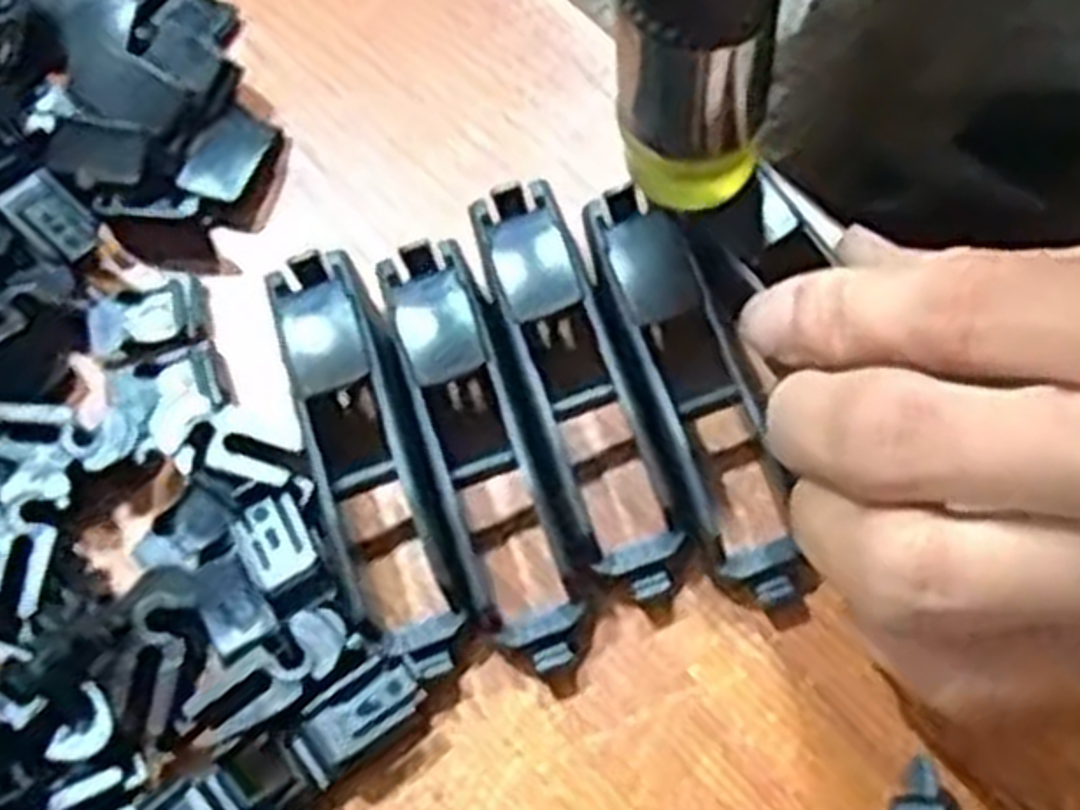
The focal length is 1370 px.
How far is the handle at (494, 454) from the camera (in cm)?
22.4
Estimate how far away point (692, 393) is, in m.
0.217
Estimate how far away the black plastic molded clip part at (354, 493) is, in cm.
22.5
